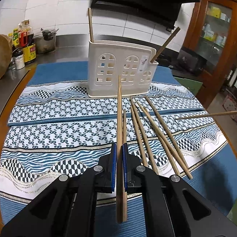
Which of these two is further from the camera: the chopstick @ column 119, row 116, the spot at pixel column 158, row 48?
The spot at pixel column 158, row 48.
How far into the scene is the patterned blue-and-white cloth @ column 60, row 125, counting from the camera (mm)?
213 mm.
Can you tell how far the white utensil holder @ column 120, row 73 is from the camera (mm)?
259 mm.
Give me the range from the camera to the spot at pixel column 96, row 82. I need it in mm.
262 mm.
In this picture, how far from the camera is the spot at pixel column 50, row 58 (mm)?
544 mm.
